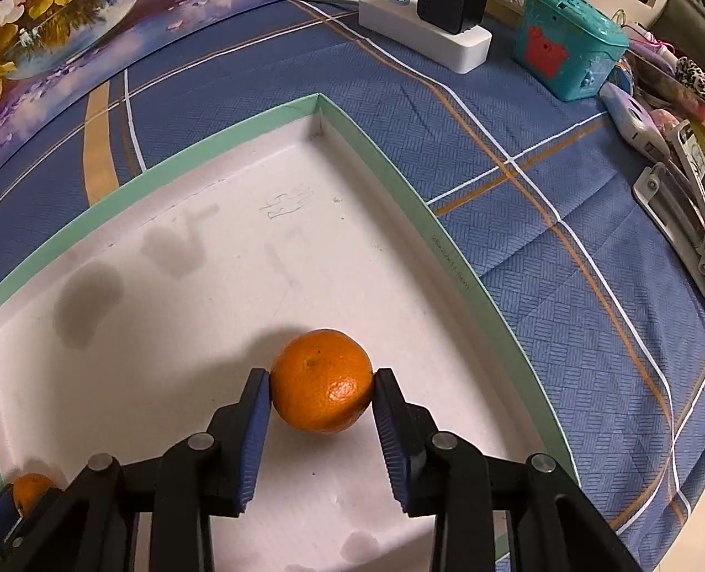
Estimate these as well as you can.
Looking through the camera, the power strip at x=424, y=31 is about 8.2 in away.
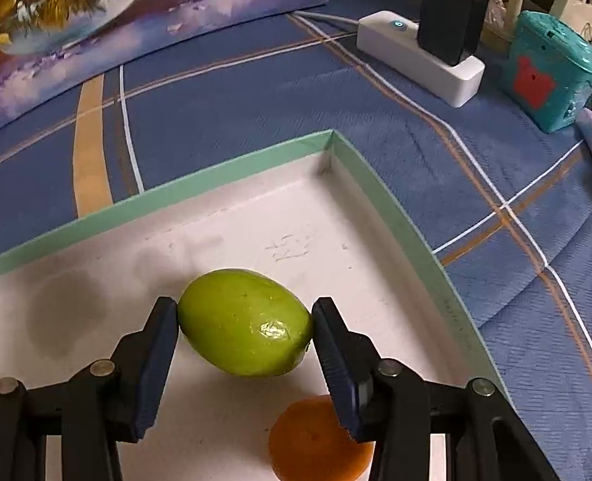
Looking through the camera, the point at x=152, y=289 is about 6.1 in away.
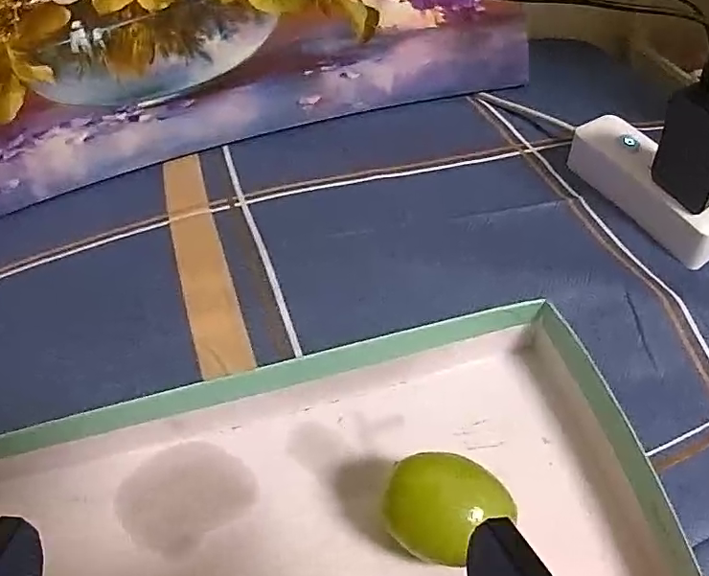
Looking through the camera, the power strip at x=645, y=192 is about 12.8 in away.
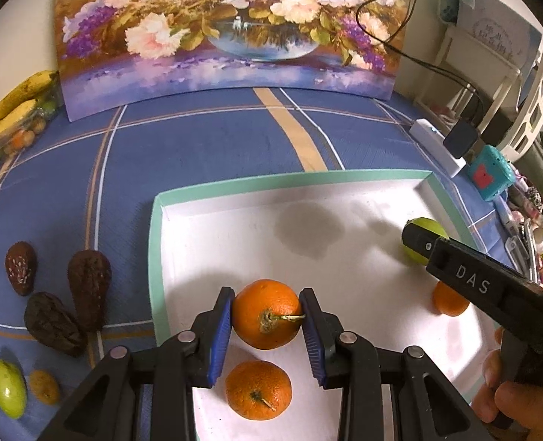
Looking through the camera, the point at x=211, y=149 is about 8.3 in away.
